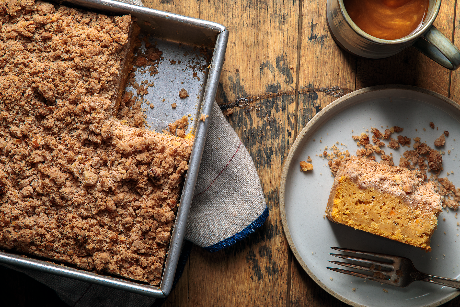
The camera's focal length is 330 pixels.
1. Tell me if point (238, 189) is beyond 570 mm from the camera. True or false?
false
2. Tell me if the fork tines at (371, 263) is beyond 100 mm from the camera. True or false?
true
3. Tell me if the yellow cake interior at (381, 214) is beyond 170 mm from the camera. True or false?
true
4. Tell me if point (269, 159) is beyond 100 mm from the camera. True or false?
true
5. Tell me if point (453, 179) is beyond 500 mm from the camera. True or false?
false
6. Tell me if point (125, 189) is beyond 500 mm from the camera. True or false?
false
